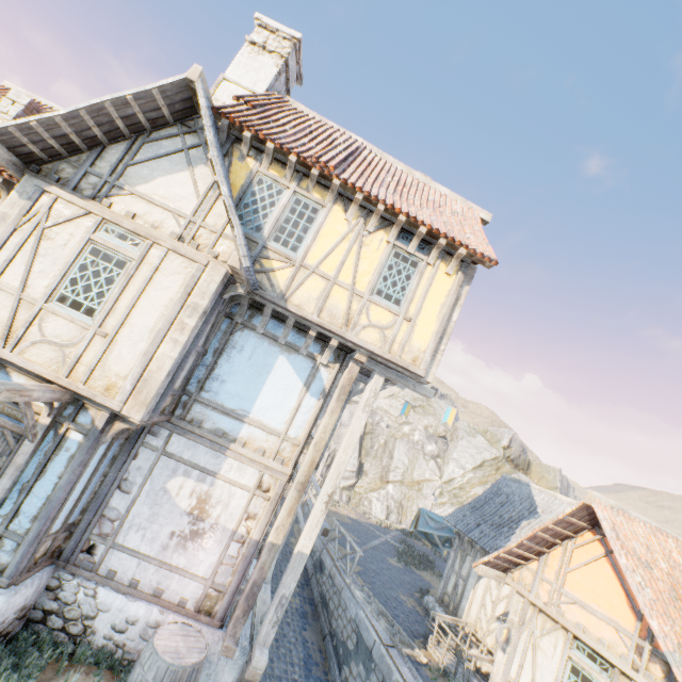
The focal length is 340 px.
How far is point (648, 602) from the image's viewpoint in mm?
6418

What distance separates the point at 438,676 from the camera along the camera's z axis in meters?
9.95

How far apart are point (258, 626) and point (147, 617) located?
6.94ft

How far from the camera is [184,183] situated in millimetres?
6750

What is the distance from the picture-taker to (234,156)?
724 cm

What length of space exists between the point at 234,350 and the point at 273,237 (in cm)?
251

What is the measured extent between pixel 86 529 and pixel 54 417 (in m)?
2.30

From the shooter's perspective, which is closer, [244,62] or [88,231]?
[88,231]

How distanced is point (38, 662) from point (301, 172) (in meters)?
9.61

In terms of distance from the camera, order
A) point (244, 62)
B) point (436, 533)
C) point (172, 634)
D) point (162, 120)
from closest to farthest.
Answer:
point (172, 634), point (162, 120), point (244, 62), point (436, 533)

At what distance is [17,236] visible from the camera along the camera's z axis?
6020 mm

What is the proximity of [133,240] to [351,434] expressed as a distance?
221 inches

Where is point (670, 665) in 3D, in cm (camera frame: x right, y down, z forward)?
(555, 546, 574)

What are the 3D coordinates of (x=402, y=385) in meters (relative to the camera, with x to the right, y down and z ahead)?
(1.38, 0.99, 7.66)

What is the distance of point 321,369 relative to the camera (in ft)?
24.7

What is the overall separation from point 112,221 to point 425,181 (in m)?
8.30

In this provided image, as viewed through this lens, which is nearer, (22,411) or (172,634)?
(22,411)

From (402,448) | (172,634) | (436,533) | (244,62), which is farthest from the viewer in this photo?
(402,448)

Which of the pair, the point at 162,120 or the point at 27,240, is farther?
the point at 162,120

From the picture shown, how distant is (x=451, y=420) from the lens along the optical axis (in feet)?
25.8

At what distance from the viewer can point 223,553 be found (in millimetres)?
6625

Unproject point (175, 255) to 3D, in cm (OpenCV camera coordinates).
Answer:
(-304, -157, 625)

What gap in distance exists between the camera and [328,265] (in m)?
7.27
